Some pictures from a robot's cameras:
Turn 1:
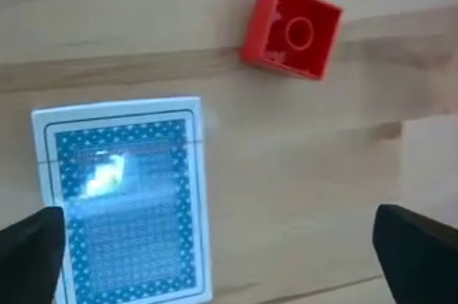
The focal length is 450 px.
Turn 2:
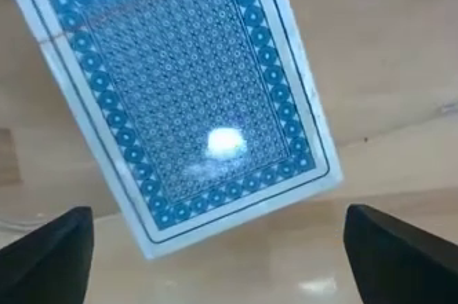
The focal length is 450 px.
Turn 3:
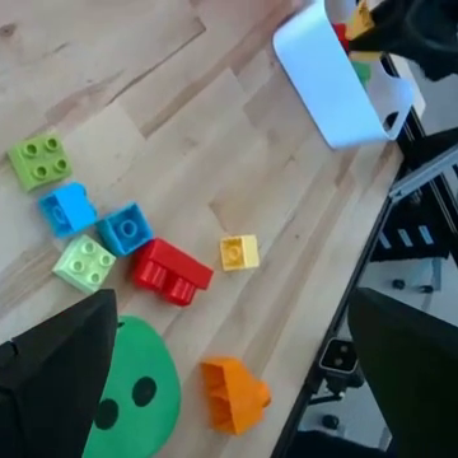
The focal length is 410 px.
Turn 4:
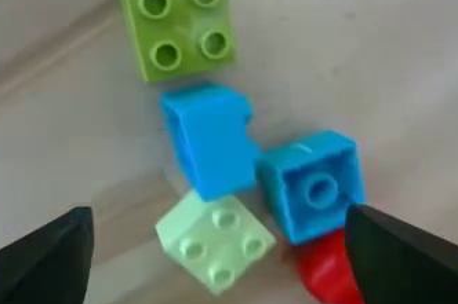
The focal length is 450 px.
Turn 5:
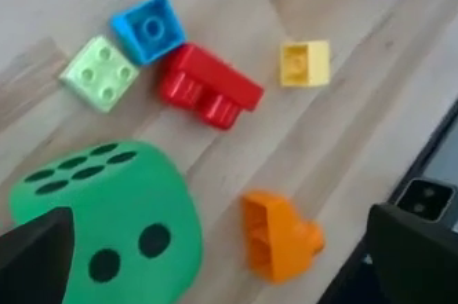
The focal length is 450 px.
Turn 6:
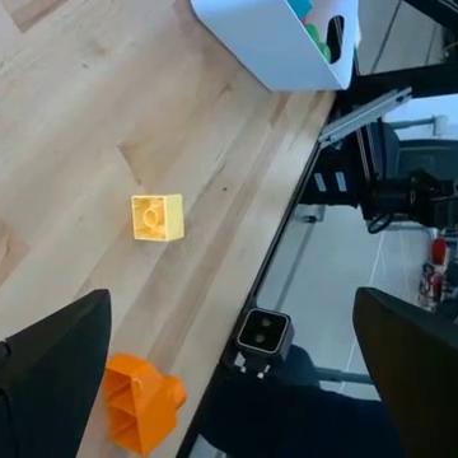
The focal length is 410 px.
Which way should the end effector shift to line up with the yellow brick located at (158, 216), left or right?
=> left
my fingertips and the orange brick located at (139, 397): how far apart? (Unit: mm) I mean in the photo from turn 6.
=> 191
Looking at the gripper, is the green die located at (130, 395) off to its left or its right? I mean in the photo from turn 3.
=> left
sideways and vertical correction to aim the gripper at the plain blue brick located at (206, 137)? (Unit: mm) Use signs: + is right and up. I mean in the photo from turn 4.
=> -3, +10
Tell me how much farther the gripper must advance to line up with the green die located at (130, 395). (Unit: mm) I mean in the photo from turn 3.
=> 99
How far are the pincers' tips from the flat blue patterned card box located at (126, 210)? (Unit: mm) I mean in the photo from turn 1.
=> 77
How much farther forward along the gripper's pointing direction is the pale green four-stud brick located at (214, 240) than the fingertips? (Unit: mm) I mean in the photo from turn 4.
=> 46
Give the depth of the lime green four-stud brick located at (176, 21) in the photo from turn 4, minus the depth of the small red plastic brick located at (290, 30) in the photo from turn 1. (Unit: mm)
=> -51
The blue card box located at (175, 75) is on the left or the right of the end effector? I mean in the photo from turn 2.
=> left
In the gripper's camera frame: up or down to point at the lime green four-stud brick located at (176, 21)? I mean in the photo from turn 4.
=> up
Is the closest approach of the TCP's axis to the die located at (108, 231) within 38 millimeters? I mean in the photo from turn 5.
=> No.
